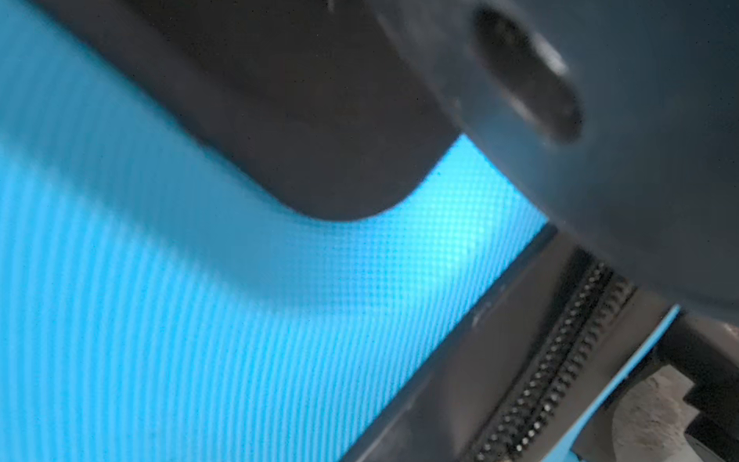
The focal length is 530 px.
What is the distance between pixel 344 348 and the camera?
77mm

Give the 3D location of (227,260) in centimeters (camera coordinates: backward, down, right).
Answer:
(-6.9, 0.4, -1.6)

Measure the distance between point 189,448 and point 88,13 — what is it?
0.050 metres

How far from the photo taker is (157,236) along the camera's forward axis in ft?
0.215

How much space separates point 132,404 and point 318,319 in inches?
0.92

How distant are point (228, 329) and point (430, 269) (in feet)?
0.090

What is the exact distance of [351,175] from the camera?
6.9cm

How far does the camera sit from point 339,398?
8.0 cm

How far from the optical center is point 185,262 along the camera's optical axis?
6.7cm

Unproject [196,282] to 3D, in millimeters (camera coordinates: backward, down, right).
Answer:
(-68, 6, -20)

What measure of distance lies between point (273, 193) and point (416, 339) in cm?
3.0

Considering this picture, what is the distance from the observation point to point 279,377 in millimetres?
76

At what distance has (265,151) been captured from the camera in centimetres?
6.5

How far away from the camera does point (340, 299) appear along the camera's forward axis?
2.94 inches

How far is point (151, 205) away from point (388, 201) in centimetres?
2.6

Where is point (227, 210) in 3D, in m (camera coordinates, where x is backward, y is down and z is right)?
(-0.067, -0.002, -0.016)

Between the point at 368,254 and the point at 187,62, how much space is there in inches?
1.16

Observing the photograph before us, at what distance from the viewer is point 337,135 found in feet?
0.220
